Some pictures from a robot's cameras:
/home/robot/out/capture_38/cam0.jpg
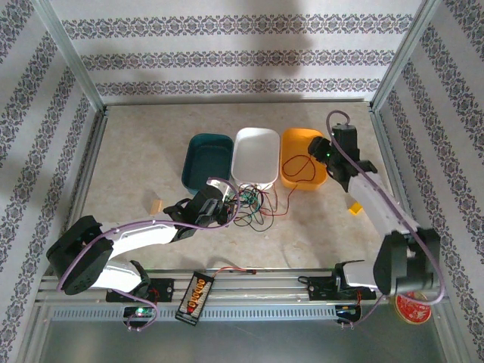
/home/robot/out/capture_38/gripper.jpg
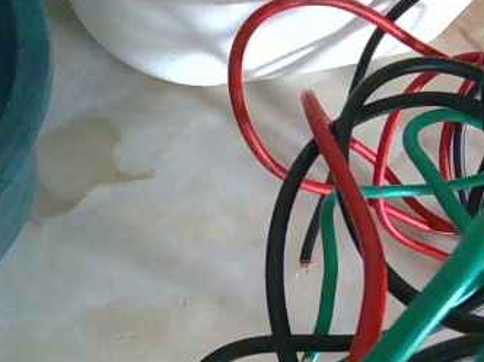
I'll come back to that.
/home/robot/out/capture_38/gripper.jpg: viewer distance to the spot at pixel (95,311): 0.163 m
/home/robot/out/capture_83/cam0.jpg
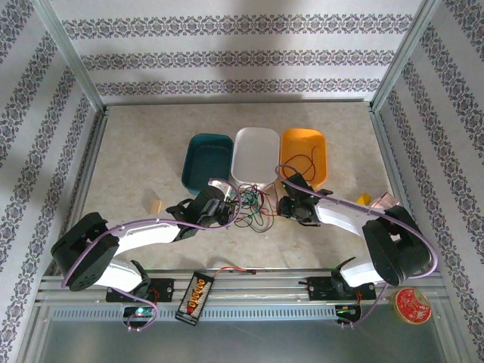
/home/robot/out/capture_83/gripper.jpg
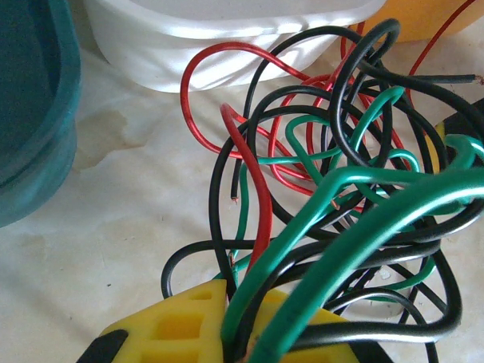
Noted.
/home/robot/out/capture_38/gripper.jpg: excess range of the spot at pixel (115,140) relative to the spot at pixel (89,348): 0.026 m
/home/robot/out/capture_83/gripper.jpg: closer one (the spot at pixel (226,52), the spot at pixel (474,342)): the spot at pixel (226,52)
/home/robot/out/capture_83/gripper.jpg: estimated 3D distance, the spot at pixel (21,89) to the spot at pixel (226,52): 0.103 m
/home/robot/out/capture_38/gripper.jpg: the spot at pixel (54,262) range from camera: 0.166 m
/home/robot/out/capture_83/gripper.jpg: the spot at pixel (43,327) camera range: 0.126 m
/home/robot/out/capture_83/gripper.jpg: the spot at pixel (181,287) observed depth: 0.148 m
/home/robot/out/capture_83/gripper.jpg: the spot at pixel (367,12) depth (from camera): 0.155 m
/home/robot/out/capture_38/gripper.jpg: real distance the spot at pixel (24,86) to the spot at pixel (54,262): 0.068 m
